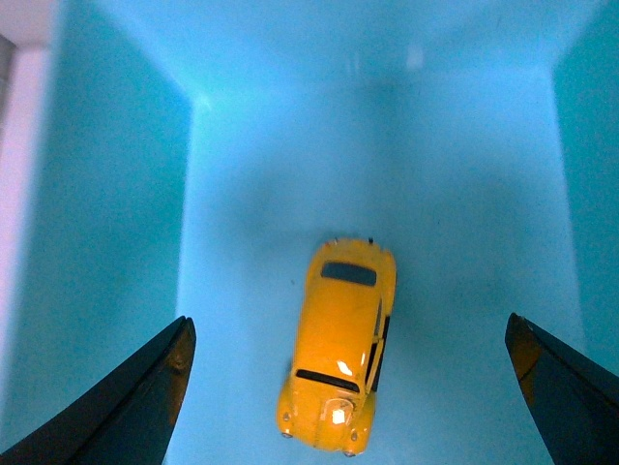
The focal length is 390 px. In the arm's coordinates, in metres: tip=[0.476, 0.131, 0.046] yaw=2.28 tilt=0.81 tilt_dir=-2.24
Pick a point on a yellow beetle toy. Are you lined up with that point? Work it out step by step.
Yellow beetle toy: pixel (339, 344)
Spot straight below the gripper: (358, 330)
Gap right in the image ≈ -0.008 m
Gap up in the image ≈ -0.006 m
Image right, in the arm's axes = (cos(yaw), sin(yaw)) = (cos(2.28), sin(2.28)) = (-0.651, 0.759)
Image up, in the arm's axes = (-sin(yaw), cos(yaw)) = (-0.759, -0.651)
Move = gap right * image right + gap up * image up = -0.008 * (-0.651, 0.759) + (-0.006) * (-0.759, -0.651) = (0.010, -0.002) m
Target = tip + move = (0.476, 0.131) + (0.010, -0.002) = (0.486, 0.129) m
Distance to move = sqrt(0.010^2 + (-0.002)^2) = 0.010 m
Lined up (within 0.02 m)? 0.010 < 0.02, so yes
